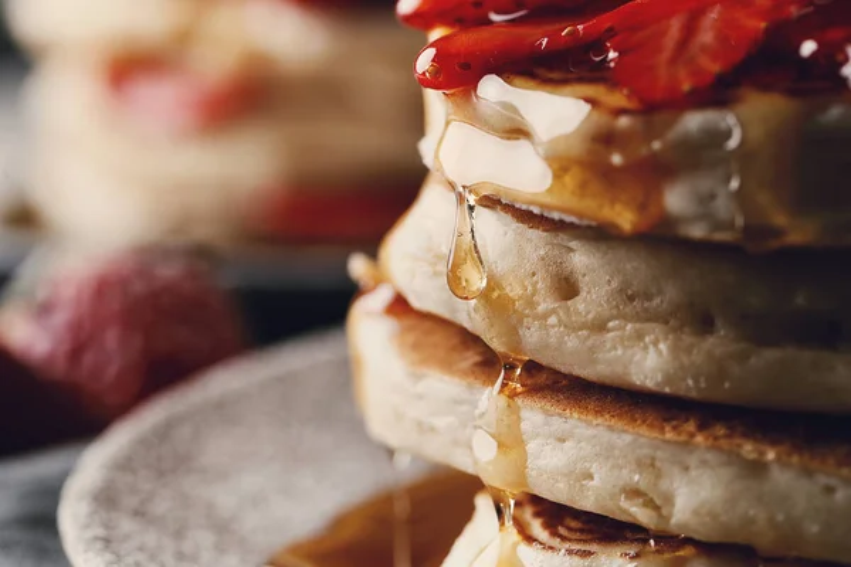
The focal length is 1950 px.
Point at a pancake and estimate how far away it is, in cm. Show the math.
Location: (209, 163)
Edges: (24, 169), (416, 138)
Apparent span = √((416 - 24)² + (169 - 138)²) = 393 px
Real span ≈ 8.6 cm
Distance from the camera = focal length × real span / apparent span = 1950 × 8.6 / 393 = 42.7 cm
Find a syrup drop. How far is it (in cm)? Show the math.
Location: (465, 251)
Edges: (463, 187), (467, 299)
Apparent span = √((467 - 463)² + (299 - 187)²) = 112 px
Real span ≈ 1.4 cm
Distance from the camera = focal length × real span / apparent span = 1950 × 1.4 / 112 = 24.4 cm
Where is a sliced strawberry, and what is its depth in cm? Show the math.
Location: (179, 95)
Edges: (109, 85), (256, 104)
Apparent span = √((256 - 109)² + (104 - 85)²) = 148 px
Real span ≈ 3.2 cm
Distance from the camera = focal length × real span / apparent span = 1950 × 3.2 / 148 = 42.2 cm
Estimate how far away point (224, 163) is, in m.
0.420
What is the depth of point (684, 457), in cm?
24.0
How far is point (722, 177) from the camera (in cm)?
23.3
